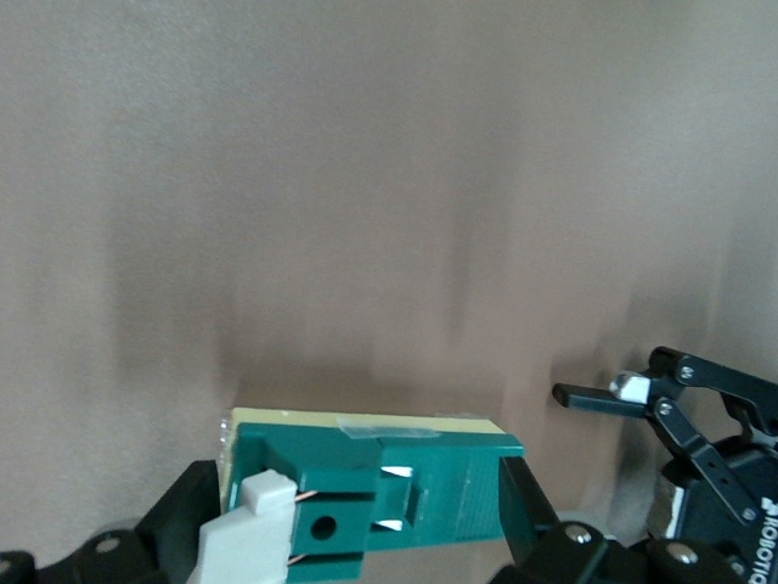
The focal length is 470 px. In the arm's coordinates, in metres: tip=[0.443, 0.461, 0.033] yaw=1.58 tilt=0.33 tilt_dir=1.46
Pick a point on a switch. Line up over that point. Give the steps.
Switch: at (389, 487)
Going straight down, the gripper lands at: (360, 465)
Offset right in the image ~ 0.011 m
Offset up in the image ~ -0.013 m
Image right, in the arm's axes = (cos(yaw), sin(yaw)) = (cos(1.58), sin(1.58)) = (-0.009, 1.000)
Image up, in the arm's axes = (-sin(yaw), cos(yaw)) = (-1.000, -0.009)
Move = offset right * image right + offset up * image up = 0.011 * (-0.009, 1.000) + (-0.013) * (-1.000, -0.009) = (0.013, 0.011) m
Goal = tip + move = (0.443, 0.461) + (0.013, 0.011) = (0.456, 0.472) m
Length of the move = sqrt(0.013**2 + 0.011**2) = 0.017 m
Lined up already (within 0.02 m)? 0.017 < 0.02, so yes
